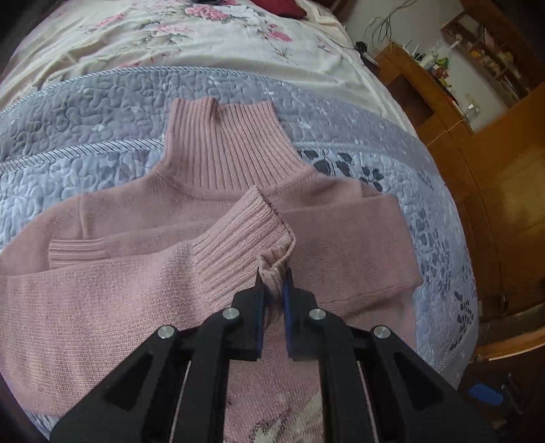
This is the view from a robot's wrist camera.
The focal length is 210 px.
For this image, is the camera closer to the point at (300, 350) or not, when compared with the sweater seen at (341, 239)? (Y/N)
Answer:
Y
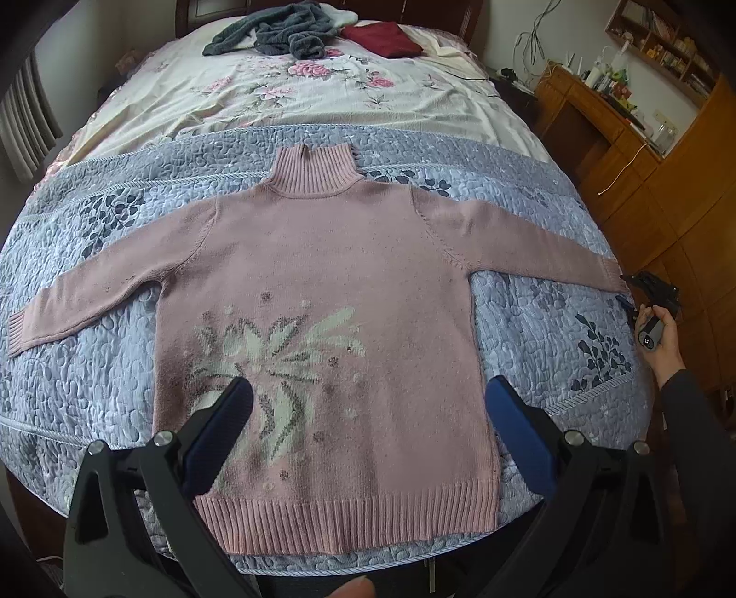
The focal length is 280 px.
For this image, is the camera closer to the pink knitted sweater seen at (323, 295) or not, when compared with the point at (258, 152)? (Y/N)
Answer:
Y
